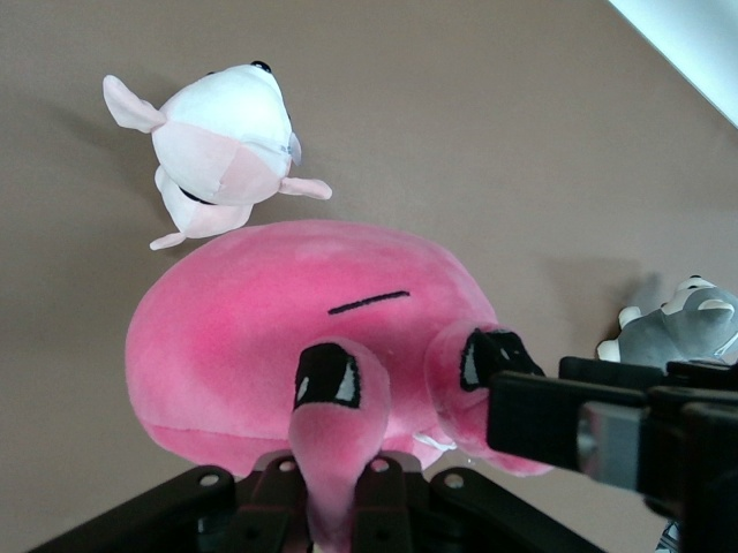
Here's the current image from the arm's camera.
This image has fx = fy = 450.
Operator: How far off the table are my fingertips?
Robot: ~361 millimetres
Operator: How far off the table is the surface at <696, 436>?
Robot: ~454 millimetres
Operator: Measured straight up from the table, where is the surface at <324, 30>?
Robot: ~0 millimetres
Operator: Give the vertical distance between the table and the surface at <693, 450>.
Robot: ~455 millimetres
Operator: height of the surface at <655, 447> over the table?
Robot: ~446 millimetres
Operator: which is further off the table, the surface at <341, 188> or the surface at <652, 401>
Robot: the surface at <652, 401>
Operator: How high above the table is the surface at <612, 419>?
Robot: ~436 millimetres
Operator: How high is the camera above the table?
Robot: ~502 millimetres
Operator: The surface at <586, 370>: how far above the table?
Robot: ~390 millimetres
